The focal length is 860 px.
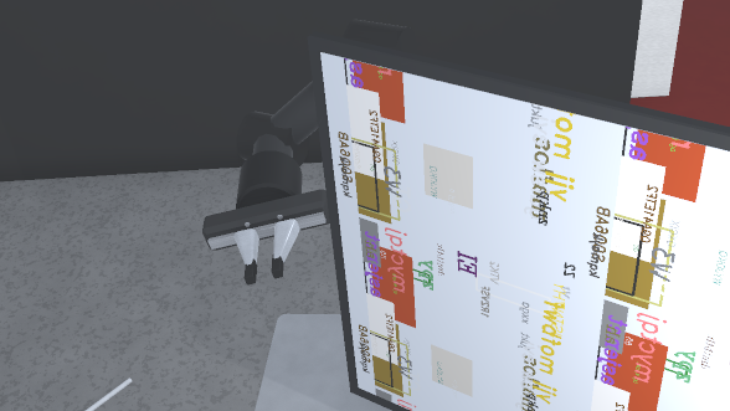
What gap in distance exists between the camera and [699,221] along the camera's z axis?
1.434ft

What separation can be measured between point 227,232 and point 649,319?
1.618ft

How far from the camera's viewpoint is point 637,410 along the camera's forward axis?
54.0cm

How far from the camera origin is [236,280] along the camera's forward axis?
3.407 feet

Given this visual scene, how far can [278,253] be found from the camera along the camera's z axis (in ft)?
2.73

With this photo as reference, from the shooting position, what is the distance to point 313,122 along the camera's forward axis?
97.3 cm

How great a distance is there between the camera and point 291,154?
976 mm

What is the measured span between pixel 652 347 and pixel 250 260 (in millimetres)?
437

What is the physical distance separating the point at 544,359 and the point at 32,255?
0.76 m

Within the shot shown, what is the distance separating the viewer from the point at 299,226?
2.858ft

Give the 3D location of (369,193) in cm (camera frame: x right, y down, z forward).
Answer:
(0.3, -0.8, 56.4)

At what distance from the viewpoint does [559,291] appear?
51.9 cm

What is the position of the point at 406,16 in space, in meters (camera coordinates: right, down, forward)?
(0.053, -0.242, 1.087)

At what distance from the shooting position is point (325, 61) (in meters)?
0.52

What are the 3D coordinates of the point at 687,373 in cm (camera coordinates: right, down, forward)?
(18.9, 9.9, 50.0)
